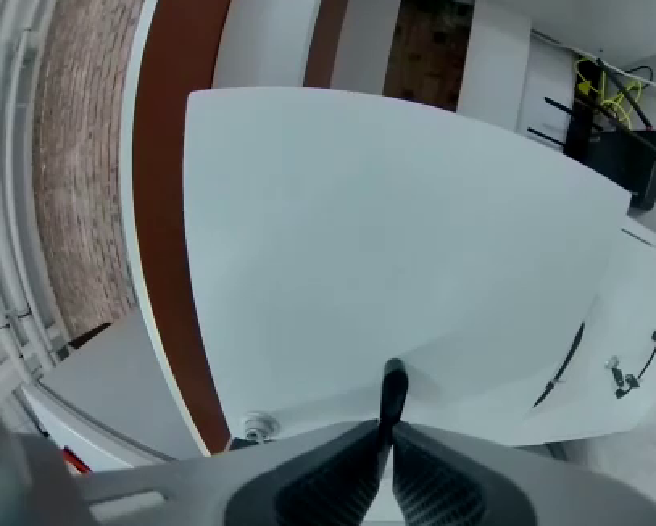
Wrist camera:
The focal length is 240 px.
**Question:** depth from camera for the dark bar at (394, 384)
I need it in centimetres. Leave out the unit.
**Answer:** 9.0

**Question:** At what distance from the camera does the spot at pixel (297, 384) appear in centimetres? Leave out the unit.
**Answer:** 11.2

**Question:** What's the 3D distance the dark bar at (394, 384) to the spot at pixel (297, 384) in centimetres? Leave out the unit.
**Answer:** 4.9

